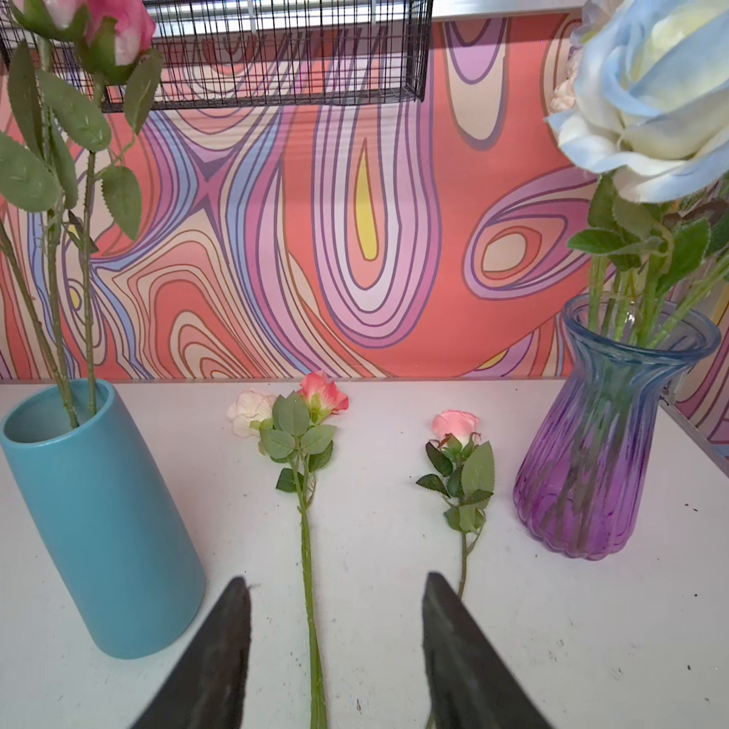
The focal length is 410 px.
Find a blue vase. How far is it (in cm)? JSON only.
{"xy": [103, 509], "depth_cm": 27.2}
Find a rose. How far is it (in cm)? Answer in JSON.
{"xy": [249, 411], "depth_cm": 54.1}
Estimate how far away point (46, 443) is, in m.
0.242
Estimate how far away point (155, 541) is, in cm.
31.1
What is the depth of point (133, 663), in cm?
34.4
